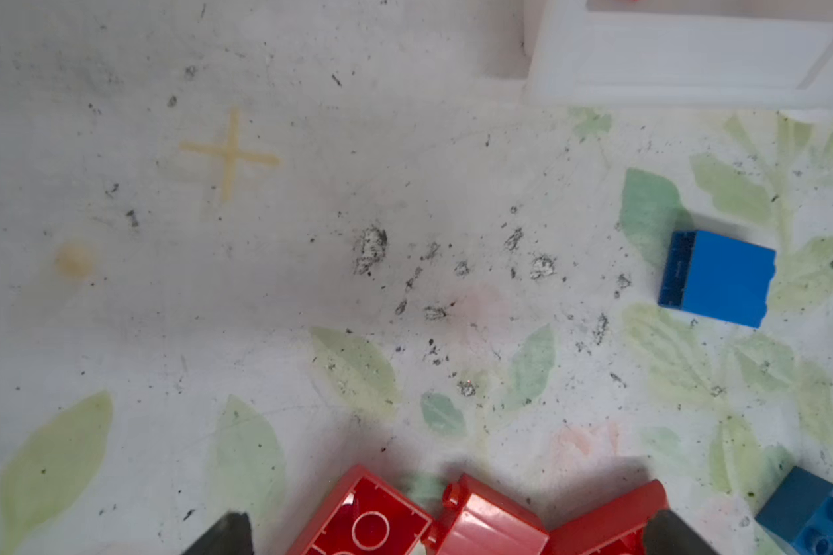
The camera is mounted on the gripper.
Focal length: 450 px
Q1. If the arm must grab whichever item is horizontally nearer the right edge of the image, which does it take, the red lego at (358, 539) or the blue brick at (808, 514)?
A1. the blue brick

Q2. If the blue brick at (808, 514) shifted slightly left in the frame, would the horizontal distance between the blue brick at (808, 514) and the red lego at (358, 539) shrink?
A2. yes

